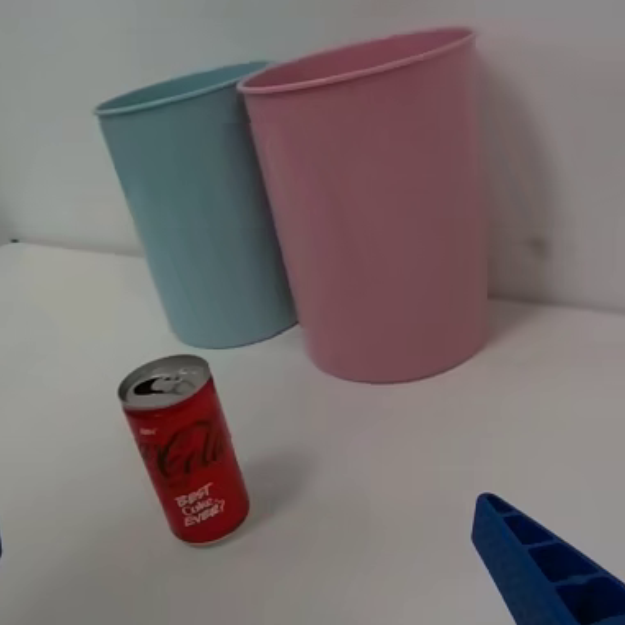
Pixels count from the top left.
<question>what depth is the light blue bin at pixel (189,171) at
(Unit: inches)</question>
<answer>20.3</answer>
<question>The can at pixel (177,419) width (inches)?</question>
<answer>1.9</answer>
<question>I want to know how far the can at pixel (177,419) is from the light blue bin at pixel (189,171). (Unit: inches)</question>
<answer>9.8</answer>
